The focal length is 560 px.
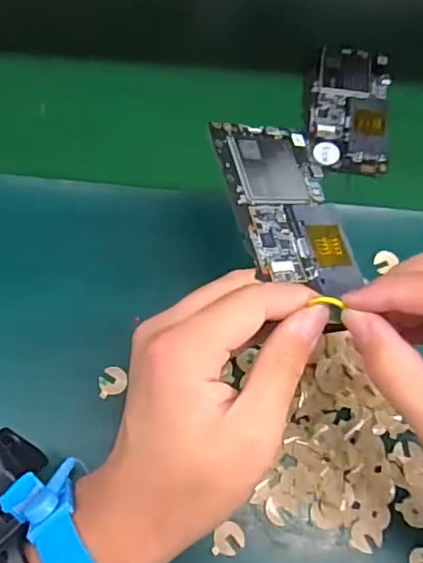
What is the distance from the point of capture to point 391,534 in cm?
32.9

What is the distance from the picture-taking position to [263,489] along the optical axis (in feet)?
1.090

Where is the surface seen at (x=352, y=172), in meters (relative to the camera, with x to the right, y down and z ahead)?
(0.108, -0.084, 0.437)

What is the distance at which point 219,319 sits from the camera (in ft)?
0.780

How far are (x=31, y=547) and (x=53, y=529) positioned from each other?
0.038 ft

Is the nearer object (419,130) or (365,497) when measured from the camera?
(365,497)

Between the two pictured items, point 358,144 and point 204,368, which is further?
point 358,144

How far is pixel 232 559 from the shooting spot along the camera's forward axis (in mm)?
320

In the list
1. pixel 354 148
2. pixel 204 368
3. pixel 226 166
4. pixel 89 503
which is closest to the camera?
pixel 204 368

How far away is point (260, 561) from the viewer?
321 millimetres

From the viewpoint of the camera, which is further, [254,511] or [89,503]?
[254,511]

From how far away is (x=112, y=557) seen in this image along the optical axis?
243 mm

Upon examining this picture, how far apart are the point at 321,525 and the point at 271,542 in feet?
0.100

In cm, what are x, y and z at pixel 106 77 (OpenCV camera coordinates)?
(-12.2, -23.8, 64.8)

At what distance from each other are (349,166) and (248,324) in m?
0.238

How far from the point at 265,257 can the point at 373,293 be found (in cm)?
5.9

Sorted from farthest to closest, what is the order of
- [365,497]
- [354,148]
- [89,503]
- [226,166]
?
[354,148]
[365,497]
[226,166]
[89,503]

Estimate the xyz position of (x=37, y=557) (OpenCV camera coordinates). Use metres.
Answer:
(-0.076, 0.121, 0.242)

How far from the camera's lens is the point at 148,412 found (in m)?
0.235

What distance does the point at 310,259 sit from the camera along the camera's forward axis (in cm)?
29.7

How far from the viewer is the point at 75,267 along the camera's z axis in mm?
411

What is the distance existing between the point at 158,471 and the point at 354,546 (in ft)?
0.517

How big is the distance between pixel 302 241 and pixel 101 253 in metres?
0.174
